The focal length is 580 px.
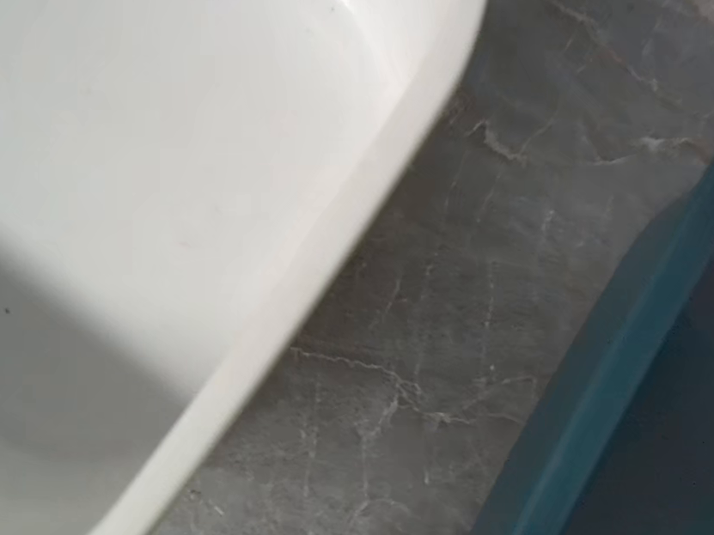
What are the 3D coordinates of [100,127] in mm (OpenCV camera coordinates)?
(-60, -30, 157)

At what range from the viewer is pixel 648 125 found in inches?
5.98

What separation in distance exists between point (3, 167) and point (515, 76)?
128mm

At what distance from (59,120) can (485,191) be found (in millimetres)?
105

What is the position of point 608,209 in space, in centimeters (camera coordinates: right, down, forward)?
(6.8, -1.5, 14.8)

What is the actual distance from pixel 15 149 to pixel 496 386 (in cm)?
12.8

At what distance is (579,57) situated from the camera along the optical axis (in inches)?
6.14

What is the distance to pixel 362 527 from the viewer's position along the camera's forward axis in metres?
0.14

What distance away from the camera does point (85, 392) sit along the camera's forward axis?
147 mm

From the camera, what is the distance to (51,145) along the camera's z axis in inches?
6.17

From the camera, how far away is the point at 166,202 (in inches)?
6.01

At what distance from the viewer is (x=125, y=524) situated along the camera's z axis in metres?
0.08

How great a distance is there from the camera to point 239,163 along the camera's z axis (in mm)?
153

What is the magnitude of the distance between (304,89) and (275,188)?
0.081 feet

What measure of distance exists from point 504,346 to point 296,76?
0.270 ft

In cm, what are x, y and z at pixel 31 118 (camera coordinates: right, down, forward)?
(-7.6, -3.2, 15.8)

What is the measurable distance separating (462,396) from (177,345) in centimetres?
7.0

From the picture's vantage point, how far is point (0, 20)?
0.534ft
